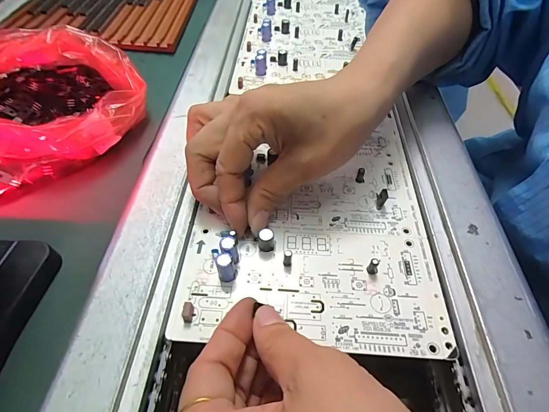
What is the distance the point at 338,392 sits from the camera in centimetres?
9.9

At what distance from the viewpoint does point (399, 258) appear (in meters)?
0.21

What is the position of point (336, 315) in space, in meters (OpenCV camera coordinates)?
(0.035, 0.063, 0.190)

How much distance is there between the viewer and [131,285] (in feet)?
0.61

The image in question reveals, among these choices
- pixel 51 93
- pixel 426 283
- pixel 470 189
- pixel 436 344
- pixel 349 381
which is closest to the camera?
pixel 349 381

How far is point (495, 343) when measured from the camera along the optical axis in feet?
0.56

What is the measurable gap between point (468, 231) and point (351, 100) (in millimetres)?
115

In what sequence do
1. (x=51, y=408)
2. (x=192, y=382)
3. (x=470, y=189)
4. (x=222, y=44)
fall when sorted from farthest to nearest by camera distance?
1. (x=222, y=44)
2. (x=470, y=189)
3. (x=51, y=408)
4. (x=192, y=382)

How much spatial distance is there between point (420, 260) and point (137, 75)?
0.26m

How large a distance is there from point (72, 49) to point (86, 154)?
0.10m

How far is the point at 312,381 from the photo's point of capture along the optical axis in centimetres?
10.6

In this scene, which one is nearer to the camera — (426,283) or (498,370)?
(498,370)

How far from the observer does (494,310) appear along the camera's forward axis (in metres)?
0.18

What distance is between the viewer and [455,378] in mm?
175

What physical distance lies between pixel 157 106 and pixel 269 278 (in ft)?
0.70

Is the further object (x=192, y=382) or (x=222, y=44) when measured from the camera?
(x=222, y=44)

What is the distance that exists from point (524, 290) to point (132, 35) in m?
0.42

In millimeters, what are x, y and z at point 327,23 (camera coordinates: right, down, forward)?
(69, -238, 430)

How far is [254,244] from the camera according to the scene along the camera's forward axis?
21.8cm

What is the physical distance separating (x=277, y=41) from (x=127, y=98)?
0.21 m

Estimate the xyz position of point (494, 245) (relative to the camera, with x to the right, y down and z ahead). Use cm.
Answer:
(13.9, 2.5, 20.8)

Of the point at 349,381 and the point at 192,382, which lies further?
the point at 192,382

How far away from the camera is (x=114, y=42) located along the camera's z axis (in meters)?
0.35
